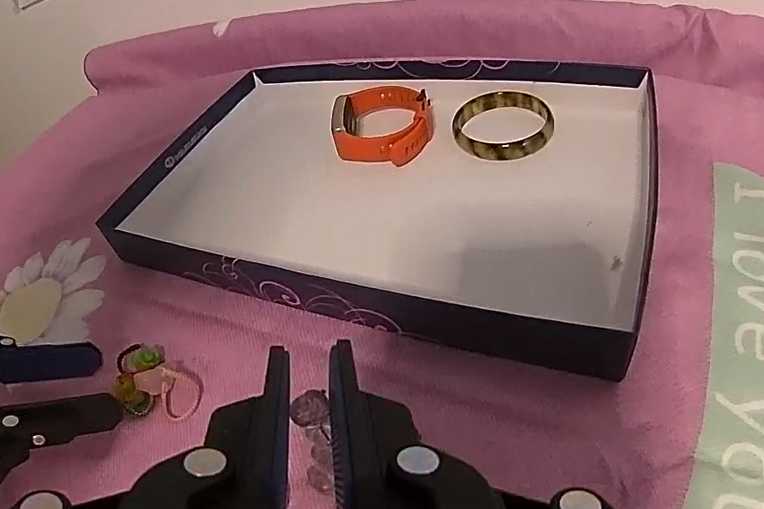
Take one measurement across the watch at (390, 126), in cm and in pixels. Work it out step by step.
True size ~ 6.0 cm
Edges: (331, 126), (433, 126)
Apparent size = 433 - 331 = 102 px
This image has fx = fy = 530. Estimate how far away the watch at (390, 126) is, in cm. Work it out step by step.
Distance = focal length * true size / apparent size = 530 * 6.0 / 102 = 31.2 cm
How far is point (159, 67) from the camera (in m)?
0.58
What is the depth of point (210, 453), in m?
0.08
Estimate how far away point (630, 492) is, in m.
0.14
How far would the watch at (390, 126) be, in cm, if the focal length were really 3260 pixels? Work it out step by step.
Distance = focal length * true size / apparent size = 3260 * 6.0 / 102 = 191.8 cm
